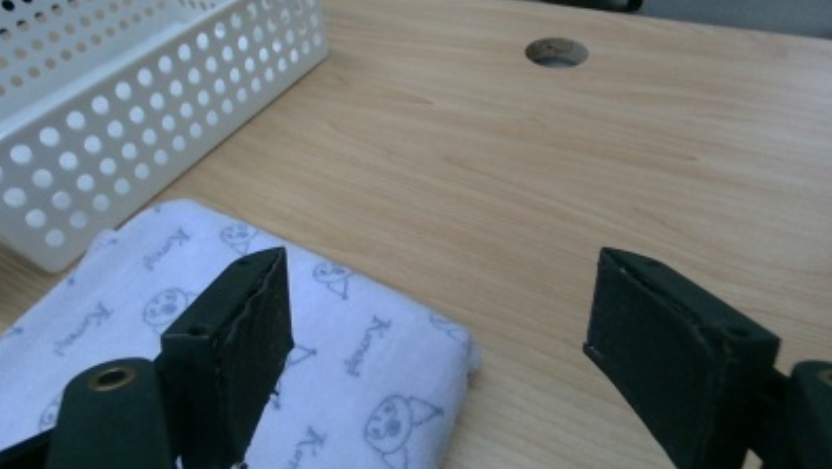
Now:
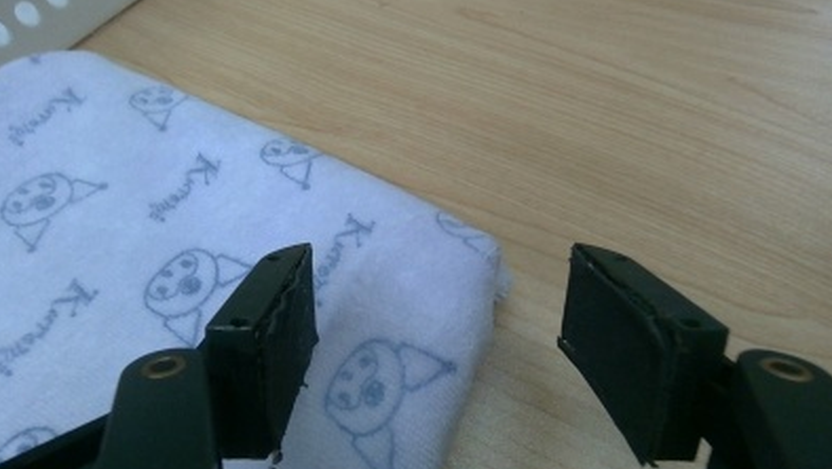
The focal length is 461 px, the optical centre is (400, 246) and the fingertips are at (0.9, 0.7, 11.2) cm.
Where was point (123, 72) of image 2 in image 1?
[214, 214]
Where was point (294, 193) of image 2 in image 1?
[337, 301]
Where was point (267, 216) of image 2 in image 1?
[319, 317]
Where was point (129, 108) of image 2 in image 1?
[221, 241]
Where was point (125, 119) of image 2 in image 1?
[219, 249]
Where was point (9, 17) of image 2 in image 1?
[131, 175]
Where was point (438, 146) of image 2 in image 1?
[431, 261]
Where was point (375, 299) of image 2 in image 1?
[393, 371]
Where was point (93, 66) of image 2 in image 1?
[194, 211]
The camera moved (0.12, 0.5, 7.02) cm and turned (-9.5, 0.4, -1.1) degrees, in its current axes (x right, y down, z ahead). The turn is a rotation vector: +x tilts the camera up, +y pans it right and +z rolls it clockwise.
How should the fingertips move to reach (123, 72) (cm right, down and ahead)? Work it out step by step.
In image 1: (214, 214)
Lens distortion: small
Without the rotation = (214, 214) rotated by (9.5, -0.4, 1.1) degrees = (207, 132)
Shift in x = 207 - 123 = 84 px
Pixels from centre = 207 - 400 = -193 px
Depth = (focal length × move right - pixels from centre × move ahead) / shift = (461 × 0.12 - (-193) × 7.02) / 84 = (55.32 - (-1354.86)) / 84 = 1410.18 / 84 = 16.8 cm
Right of the camera = (x - centre x) × depth / focal length = (123 - 400) × 16.8 / 461 = -10.1 cm
Down from the camera = (y - centre y) × depth / focal length = (72 - 246) × 16.8 / 461 = -6.3 cm
From the fingertips = (right, down, depth) - fingertips = (-10.1, -6.3, 16.8) - (0.9, 0.7, 11.2) = (-11.0, -7.0, 5.6) cm
If I closed now, would that point be between the fingertips? no
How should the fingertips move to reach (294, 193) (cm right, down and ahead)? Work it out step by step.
In image 1: (337, 301)
Lens distortion: small
Without the rotation = (337, 301) rotated by (9.5, -0.4, 1.1) degrees = (334, 223)
Shift in x = 334 - 294 = 40 px
Pixels from centre = 334 - 400 = -66 px
Depth = (focal length × move right - pixels from centre × move ahead) / shift = (461 × 0.12 - (-66) × 7.02) / 40 = (55.32 - (-463.32)) / 40 = 518.64 / 40 = 13.0 cm
Right of the camera = (x - centre x) × depth / focal length = (294 - 400) × 13.0 / 461 = -3.0 cm
Down from the camera = (y - centre y) × depth / focal length = (193 - 246) × 13.0 / 461 = -1.5 cm
From the fingertips = (right, down, depth) - fingertips = (-3.0, -1.5, 13.0) - (0.9, 0.7, 11.2) = (-3.9, -2.2, 1.8) cm
If I closed now, would that point be between the fingertips? no
